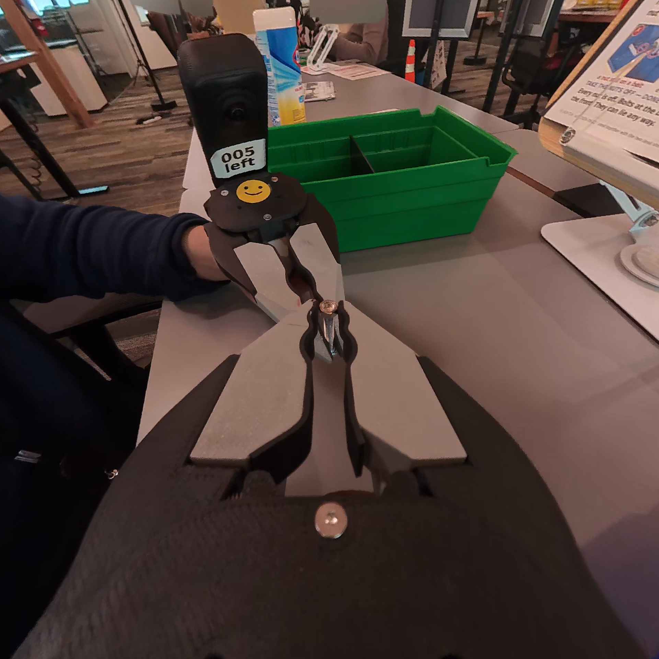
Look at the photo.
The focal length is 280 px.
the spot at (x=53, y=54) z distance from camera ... 347 cm
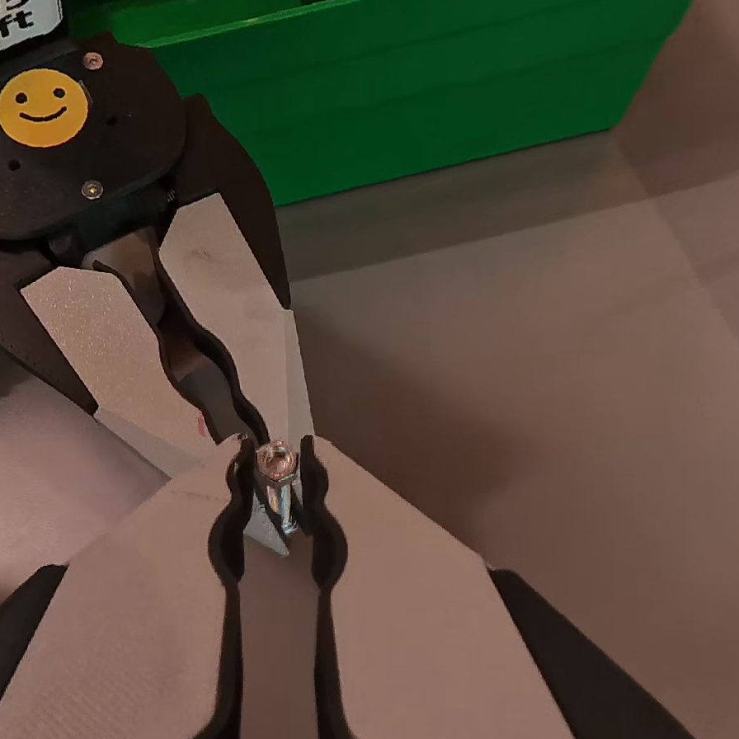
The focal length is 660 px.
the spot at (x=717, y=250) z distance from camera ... 35 cm
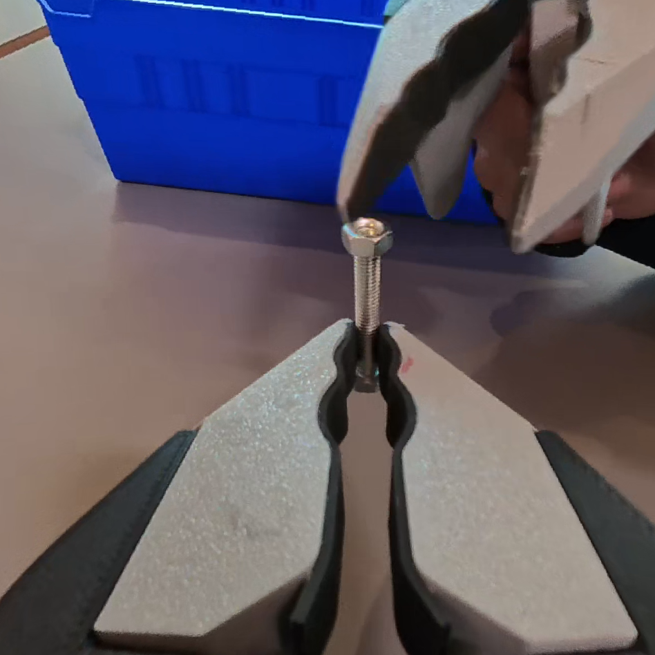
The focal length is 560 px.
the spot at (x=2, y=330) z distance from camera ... 27 cm
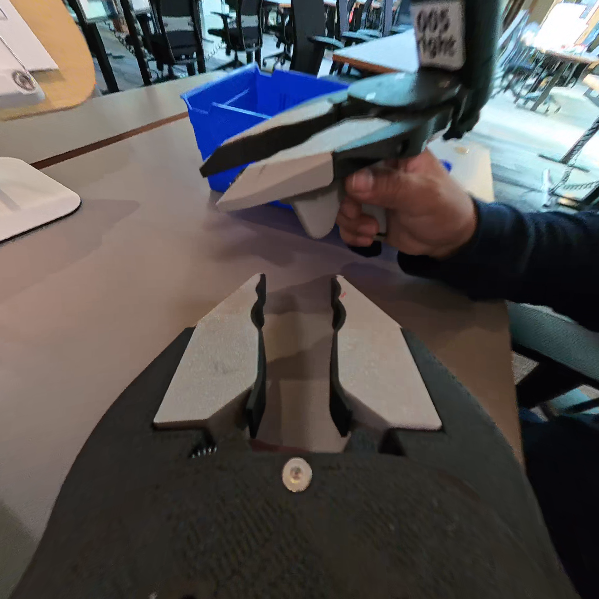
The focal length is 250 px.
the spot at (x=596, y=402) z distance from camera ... 99 cm
